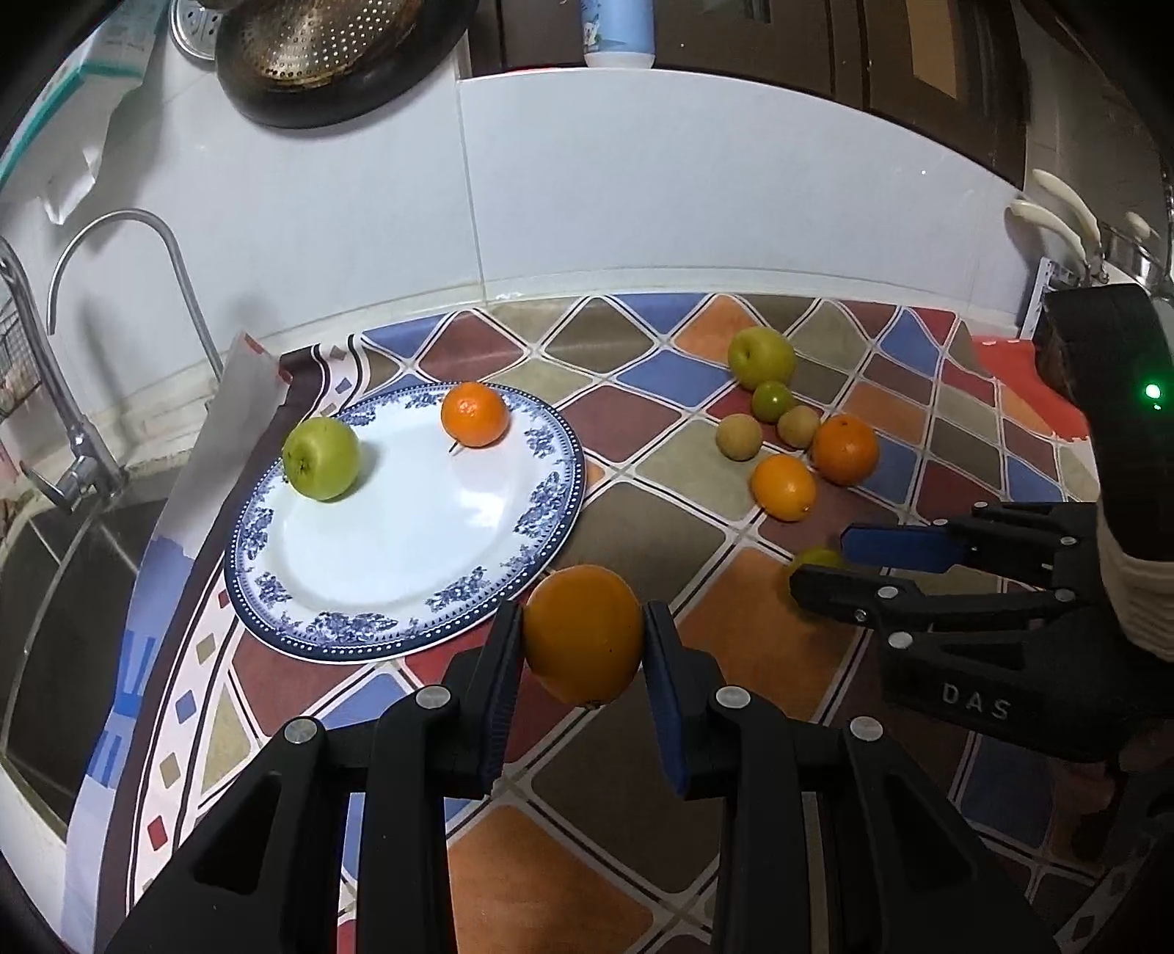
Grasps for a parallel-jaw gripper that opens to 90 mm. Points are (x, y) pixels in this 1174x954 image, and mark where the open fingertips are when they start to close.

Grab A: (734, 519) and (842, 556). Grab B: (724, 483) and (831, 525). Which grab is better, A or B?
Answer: B

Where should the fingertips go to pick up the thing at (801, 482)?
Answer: [[729, 482], [829, 519]]

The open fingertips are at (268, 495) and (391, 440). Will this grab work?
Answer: Yes

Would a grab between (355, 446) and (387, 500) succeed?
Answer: No

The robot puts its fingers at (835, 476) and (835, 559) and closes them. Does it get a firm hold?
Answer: No

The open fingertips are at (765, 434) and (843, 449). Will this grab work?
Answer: No

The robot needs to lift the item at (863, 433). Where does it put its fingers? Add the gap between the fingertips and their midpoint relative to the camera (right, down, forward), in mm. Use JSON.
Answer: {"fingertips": [[751, 421], [882, 468]], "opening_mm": 89, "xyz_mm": [144, -34, 247]}

